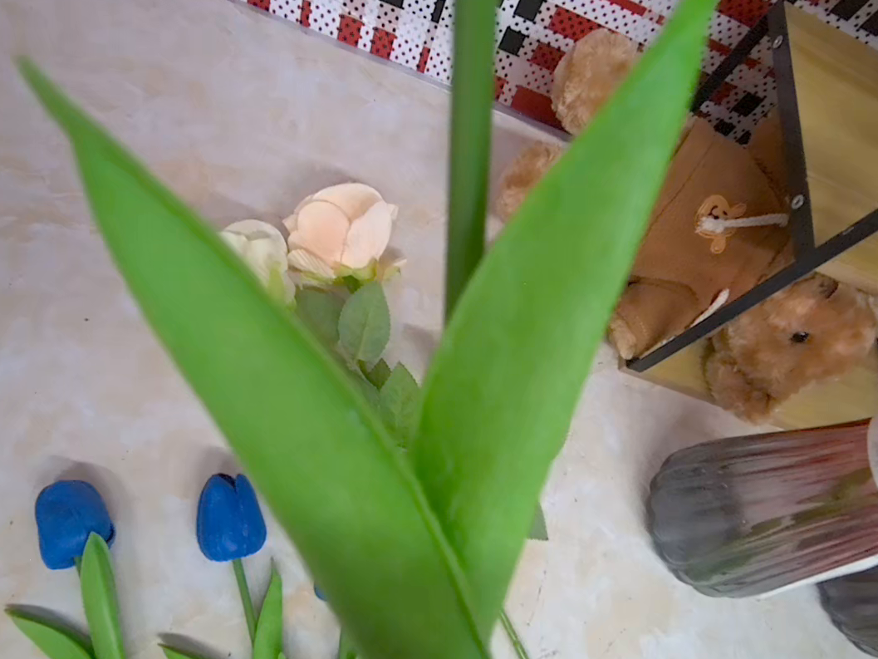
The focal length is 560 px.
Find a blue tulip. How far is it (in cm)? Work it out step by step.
Location: (71, 509)
Endpoints: (53, 483), (82, 553)
Size in the image = √((82 - 53)² + (553 - 483)²) = 76 px
Real size ≈ 3.9 cm
Depth = focal length × real size / size in the image = 560 × 3.9 / 76 = 28.7 cm
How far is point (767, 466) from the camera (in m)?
0.34
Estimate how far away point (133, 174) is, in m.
0.06
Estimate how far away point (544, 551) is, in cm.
38.7
